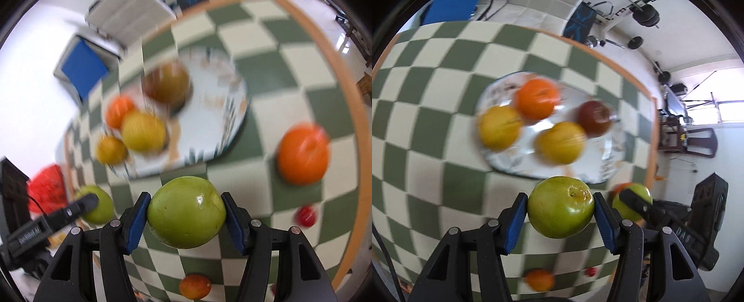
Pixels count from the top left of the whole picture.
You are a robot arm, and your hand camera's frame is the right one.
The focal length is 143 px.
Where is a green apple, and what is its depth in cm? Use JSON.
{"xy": [560, 208], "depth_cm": 9.2}
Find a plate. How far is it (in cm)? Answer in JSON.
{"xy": [502, 162], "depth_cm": 18.4}
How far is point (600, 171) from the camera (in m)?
0.263
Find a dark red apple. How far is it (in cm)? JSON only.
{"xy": [594, 118], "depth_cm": 19.7}
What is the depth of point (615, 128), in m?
0.272
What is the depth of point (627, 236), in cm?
6.2
